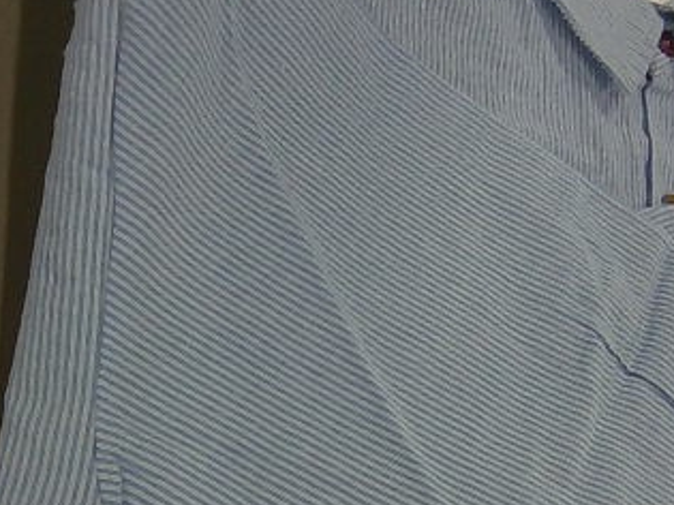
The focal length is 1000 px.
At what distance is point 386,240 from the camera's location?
1.050ft

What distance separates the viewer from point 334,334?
11.52 inches

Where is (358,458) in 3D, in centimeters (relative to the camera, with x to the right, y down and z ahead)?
(0.6, 6.1, 28.8)

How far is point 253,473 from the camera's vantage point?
273mm

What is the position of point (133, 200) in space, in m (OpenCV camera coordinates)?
(-0.056, -0.014, 0.278)

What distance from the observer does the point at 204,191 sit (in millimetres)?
295

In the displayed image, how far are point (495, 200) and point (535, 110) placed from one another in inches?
1.80

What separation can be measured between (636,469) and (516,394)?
55mm

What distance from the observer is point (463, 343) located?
317 millimetres

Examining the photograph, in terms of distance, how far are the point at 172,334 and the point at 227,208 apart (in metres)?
0.045

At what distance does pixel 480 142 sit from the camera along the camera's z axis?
0.354 meters

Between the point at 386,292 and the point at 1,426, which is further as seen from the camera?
the point at 386,292

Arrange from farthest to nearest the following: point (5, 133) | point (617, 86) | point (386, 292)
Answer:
point (617, 86) → point (386, 292) → point (5, 133)

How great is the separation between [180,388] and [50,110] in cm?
8.9

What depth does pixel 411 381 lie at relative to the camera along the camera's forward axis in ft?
0.992

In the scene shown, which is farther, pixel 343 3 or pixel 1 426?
pixel 343 3

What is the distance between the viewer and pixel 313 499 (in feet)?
0.916

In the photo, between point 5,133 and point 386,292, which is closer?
point 5,133

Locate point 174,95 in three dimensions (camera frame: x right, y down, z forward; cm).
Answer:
(-4.7, -4.5, 29.4)

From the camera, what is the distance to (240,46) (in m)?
0.321

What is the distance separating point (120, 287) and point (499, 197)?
5.63 inches

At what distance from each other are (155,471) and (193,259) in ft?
0.203

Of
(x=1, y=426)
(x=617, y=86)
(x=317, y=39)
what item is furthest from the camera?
(x=617, y=86)
